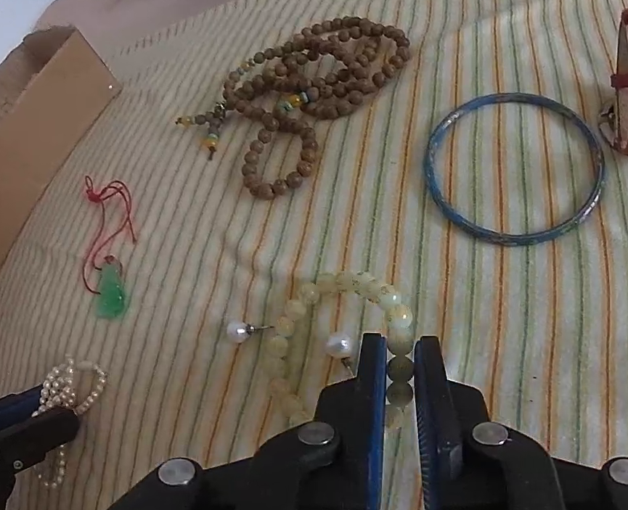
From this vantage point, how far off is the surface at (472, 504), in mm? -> The camera is 60 millimetres from the surface at (472, 504).
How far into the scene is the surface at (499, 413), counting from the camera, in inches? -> The depth is 4.7 inches.
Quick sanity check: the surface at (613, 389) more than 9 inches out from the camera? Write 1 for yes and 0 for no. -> 0
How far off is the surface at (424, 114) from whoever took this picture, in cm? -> Roughly 17.8 centimetres.
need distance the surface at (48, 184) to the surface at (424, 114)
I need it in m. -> Straight line: 0.266 metres.
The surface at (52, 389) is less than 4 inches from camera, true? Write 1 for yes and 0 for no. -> 0
